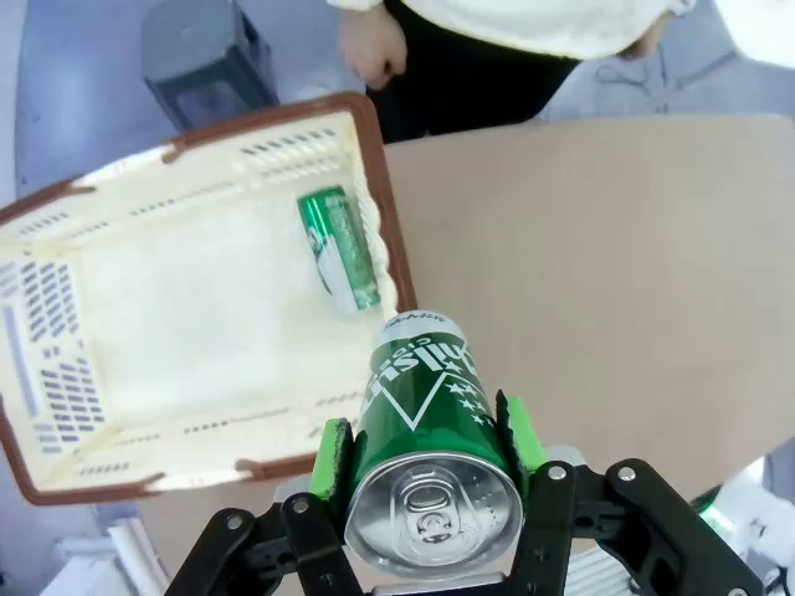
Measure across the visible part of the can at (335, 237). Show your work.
Actual size ≈ 12.7 cm
Edges: (319, 190), (359, 309)
Apparent size = √((359 − 319)² + (309 − 190)²) = 126 px
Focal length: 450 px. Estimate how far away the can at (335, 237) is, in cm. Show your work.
Depth = focal length × actual size ÷ apparent size = 450 × 12.7 ÷ 126 = 45.4 cm
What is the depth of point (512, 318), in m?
0.52
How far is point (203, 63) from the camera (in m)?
0.91
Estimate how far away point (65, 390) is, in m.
0.39
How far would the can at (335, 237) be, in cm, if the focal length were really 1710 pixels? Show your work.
Depth = focal length × actual size ÷ apparent size = 1710 × 12.7 ÷ 126 = 172.4 cm
